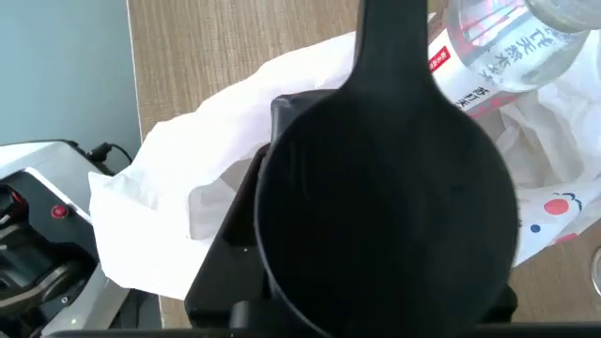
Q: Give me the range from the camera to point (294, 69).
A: approx. 8.2 in
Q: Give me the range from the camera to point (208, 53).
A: approx. 10.4 in
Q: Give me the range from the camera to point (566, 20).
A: approx. 4.2 in
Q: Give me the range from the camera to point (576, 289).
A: approx. 10.3 in
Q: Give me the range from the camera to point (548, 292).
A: approx. 10.2 in
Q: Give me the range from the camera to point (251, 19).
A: approx. 10.9 in
